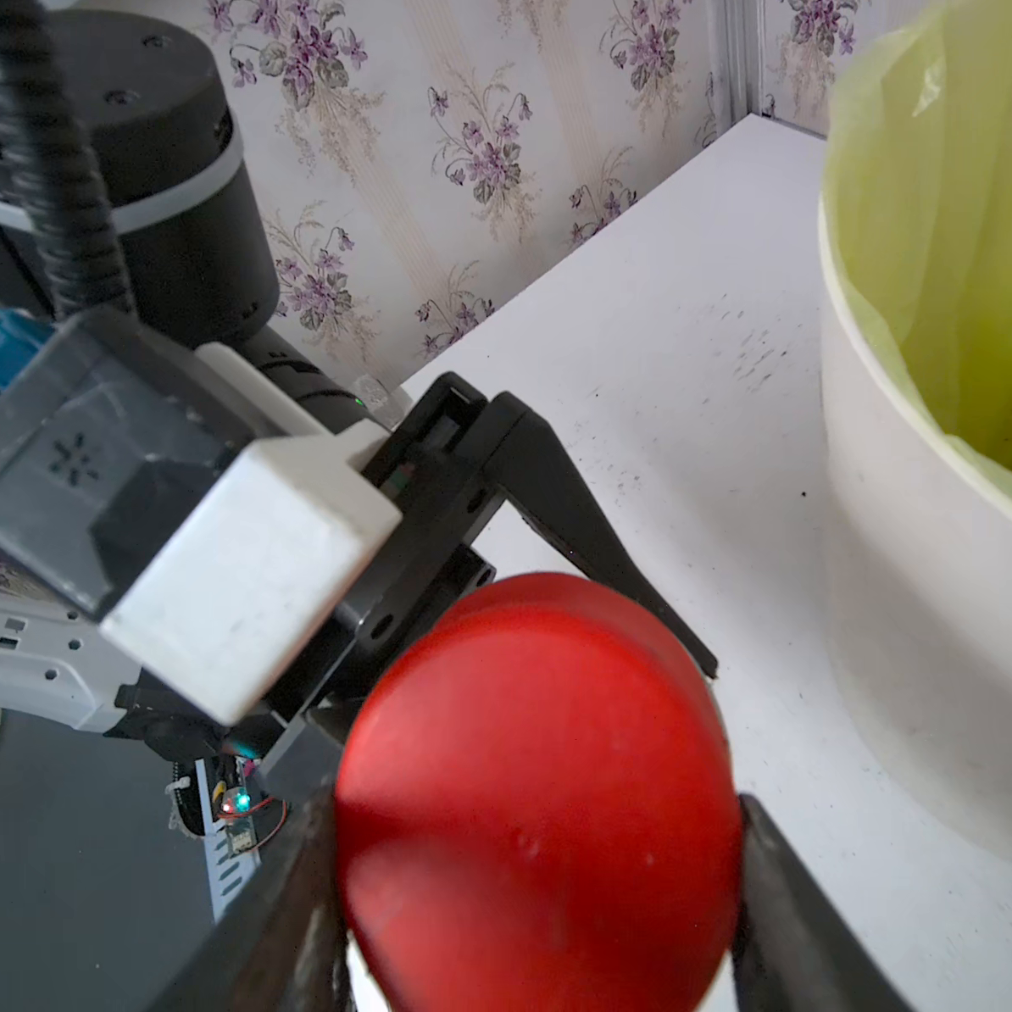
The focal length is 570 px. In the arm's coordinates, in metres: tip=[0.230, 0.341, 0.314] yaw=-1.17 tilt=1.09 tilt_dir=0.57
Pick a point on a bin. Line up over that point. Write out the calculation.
Bin: at (959, 612)
Going straight down, the gripper lands at: (547, 825)
Gap right in the image ~ 0.089 m
Gap up in the image ~ 0.047 m
Image right, in the arm's axes = (cos(yaw), sin(yaw)) = (cos(-1.17), sin(-1.17)) = (0.390, -0.921)
Image up, in the arm's axes = (-sin(yaw), cos(yaw)) = (0.921, 0.390)
Move = gap right * image right + gap up * image up = 0.089 * (0.390, -0.921) + 0.047 * (0.921, 0.390) = (0.078, -0.064) m
New position = tip + move = (0.230, 0.341) + (0.078, -0.064) = (0.308, 0.277) m
Distance to move = sqrt(0.078**2 + (-0.064)**2) = 0.101 m
Lined up to begin with (within 0.02 m)? 0.101 >= 0.02, so no
